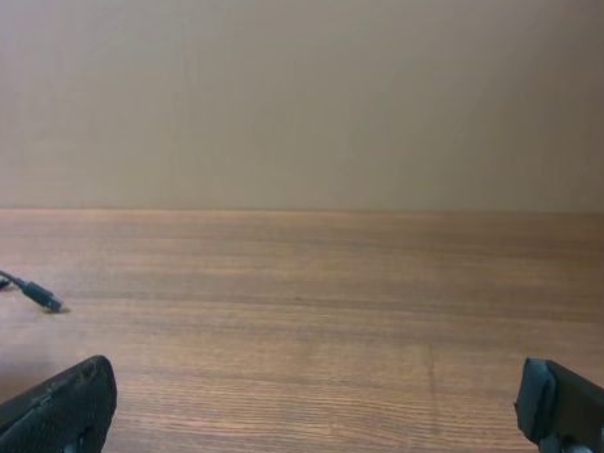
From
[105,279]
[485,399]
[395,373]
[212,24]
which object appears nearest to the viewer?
[485,399]

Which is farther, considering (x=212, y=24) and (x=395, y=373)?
(x=212, y=24)

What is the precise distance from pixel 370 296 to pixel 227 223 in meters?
0.255

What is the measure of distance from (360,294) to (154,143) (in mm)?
378

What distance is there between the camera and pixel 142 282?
1.571 feet

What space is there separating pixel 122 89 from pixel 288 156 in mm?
243

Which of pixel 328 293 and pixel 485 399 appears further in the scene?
pixel 328 293

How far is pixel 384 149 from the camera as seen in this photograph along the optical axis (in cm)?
58.9

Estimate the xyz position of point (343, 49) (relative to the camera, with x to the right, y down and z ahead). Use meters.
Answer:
(0.053, -0.225, 0.536)

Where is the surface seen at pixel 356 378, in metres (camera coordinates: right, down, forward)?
(0.044, 0.122, 0.339)

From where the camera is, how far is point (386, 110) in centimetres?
56.5

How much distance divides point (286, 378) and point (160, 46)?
451mm

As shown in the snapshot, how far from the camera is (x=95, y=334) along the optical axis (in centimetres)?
40.4

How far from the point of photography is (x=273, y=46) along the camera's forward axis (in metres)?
0.544

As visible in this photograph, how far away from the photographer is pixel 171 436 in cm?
30.1

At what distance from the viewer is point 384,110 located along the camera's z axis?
56.5cm

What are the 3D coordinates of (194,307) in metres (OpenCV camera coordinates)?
(-0.106, 0.082, 0.434)

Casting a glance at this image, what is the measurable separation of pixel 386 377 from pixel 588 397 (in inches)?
11.09

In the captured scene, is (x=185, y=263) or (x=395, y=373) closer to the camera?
(x=395, y=373)

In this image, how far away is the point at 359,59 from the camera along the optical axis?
0.539 meters

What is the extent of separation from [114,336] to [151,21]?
391 millimetres

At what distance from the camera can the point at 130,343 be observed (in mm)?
390

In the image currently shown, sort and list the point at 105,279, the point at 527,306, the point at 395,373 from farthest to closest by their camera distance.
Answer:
the point at 105,279 → the point at 527,306 → the point at 395,373
